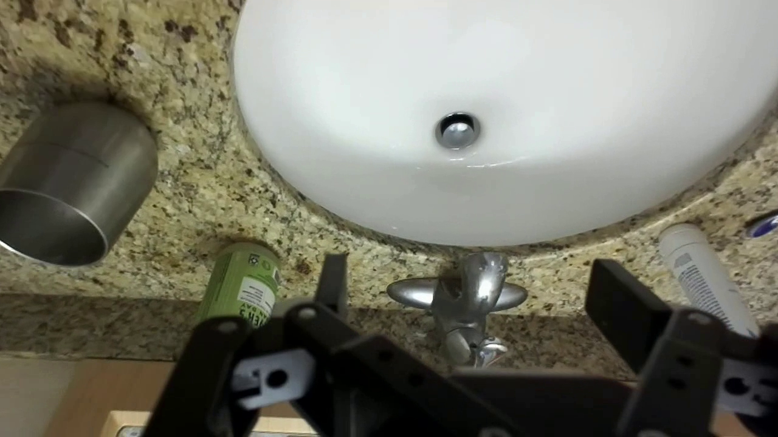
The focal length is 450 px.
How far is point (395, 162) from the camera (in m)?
0.410
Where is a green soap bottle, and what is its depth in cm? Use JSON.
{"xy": [249, 282], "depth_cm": 43.2}
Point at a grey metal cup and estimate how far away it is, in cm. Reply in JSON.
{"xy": [79, 164], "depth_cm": 29.1}
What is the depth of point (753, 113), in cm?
36.0
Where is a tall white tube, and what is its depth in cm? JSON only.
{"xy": [705, 280], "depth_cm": 39.0}
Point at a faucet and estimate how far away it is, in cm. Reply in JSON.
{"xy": [480, 285], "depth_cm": 38.6}
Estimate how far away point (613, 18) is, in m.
0.315
